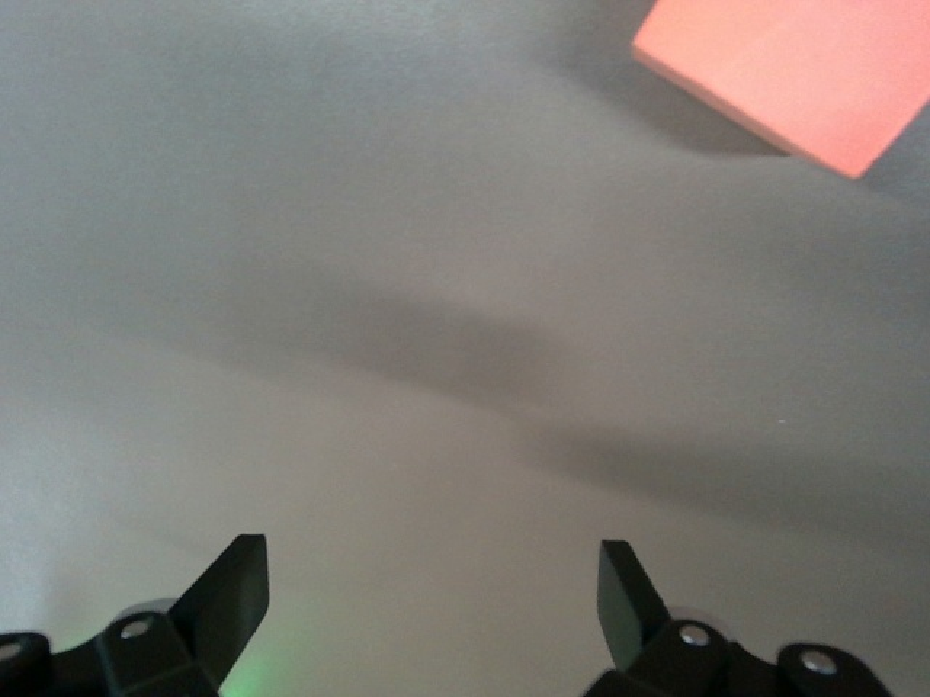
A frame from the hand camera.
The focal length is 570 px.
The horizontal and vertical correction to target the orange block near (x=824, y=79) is 0.09 metres right and 0.13 metres up.
